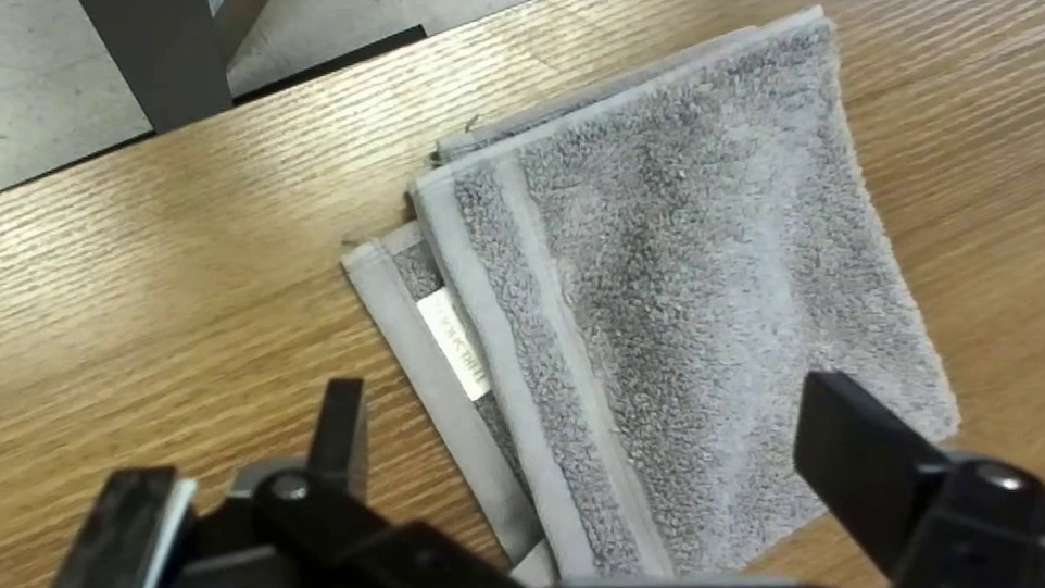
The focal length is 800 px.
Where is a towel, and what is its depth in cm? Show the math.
Position in the image: (691, 285)
Endpoints: (614, 92), (786, 535)
Size in pixels = sqrt((786 - 614)**2 + (535 - 92)**2) = 475 px
True size ~ 16.6 cm
Depth = focal length * true size / size in pixels = 800 * 16.6 / 475 = 28.0 cm
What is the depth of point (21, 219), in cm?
25.8
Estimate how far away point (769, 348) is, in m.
0.273
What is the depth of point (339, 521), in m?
0.105
